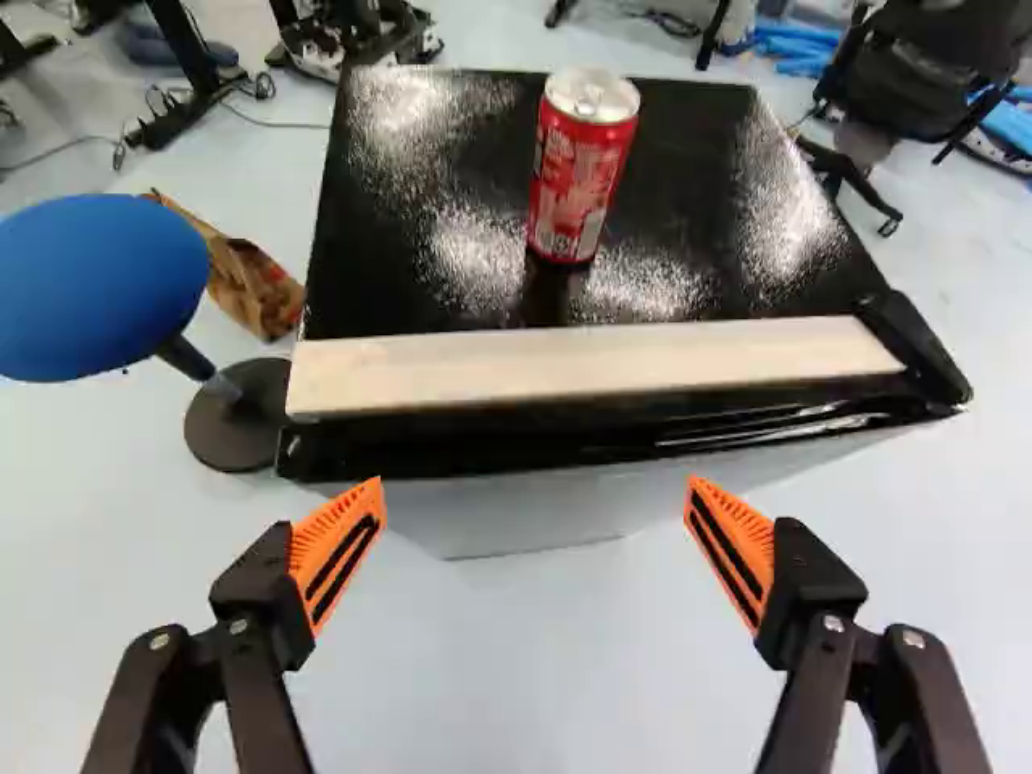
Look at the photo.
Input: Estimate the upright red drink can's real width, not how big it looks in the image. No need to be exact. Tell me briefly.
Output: My estimate is 6 centimeters.
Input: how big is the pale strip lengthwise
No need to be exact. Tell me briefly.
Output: 42 centimeters end to end.
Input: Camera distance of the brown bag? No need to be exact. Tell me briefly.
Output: The depth is 93 centimeters.
